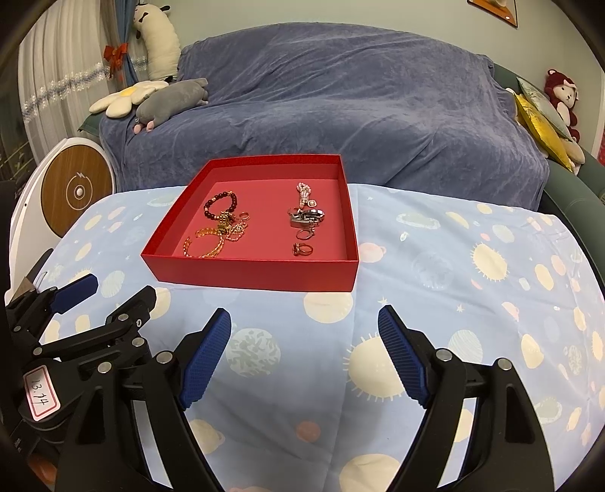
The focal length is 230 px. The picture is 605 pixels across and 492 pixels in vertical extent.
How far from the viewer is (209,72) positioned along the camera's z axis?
1.066 m

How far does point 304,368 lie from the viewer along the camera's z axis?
0.185 m

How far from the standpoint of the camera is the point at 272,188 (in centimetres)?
38.9

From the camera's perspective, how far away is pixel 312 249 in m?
0.282

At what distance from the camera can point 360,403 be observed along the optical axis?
0.158 metres

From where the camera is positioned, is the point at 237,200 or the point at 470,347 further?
the point at 237,200

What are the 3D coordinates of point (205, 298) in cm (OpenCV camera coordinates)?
(-10.8, 5.8, 23.7)

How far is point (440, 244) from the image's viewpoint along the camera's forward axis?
10.96 inches

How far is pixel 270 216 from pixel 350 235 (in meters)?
0.131

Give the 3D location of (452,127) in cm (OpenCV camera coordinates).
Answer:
(59.5, -47.1, 69.8)

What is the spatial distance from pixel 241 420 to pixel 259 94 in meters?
1.260

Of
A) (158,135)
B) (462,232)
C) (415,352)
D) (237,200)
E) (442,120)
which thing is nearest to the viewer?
(415,352)

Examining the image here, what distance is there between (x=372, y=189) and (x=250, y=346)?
304 millimetres

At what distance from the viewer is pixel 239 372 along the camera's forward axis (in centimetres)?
18.1

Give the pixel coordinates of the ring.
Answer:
[303, 249]

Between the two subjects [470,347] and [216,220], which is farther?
[216,220]

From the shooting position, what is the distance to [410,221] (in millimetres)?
309

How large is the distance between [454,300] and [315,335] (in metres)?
0.161
